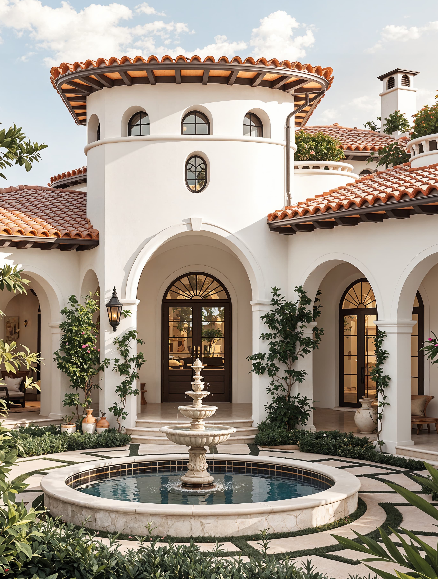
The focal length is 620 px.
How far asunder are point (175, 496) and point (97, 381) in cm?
666

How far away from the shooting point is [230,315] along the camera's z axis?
17294 millimetres

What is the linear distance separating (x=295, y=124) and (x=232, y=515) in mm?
11721

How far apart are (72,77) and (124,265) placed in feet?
14.0

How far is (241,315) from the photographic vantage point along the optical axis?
1724 cm

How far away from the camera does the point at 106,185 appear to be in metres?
13.9

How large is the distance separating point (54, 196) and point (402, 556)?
15205 mm

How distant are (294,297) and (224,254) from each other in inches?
145

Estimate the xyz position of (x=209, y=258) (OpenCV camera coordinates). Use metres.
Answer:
(-0.25, -0.85, 17.24)

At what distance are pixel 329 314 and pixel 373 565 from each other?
11750mm

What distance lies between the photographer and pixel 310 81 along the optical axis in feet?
46.2

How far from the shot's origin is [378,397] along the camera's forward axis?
39.1 ft

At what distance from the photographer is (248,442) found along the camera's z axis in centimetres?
1303

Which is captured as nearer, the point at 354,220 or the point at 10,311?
the point at 354,220

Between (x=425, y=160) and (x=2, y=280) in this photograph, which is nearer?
(x=2, y=280)

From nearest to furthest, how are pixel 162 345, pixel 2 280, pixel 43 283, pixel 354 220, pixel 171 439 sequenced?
pixel 2 280, pixel 171 439, pixel 354 220, pixel 43 283, pixel 162 345

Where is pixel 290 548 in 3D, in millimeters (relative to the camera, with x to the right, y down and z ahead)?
(775, 2798, 6753)

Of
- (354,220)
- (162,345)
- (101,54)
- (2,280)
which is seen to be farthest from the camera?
(101,54)

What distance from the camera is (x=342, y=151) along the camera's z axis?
1922 cm

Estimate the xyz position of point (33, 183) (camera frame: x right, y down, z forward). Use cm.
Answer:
(-437, -250, 1440)

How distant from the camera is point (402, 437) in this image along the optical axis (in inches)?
463

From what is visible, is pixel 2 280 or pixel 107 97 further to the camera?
pixel 107 97

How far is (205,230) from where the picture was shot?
1384cm
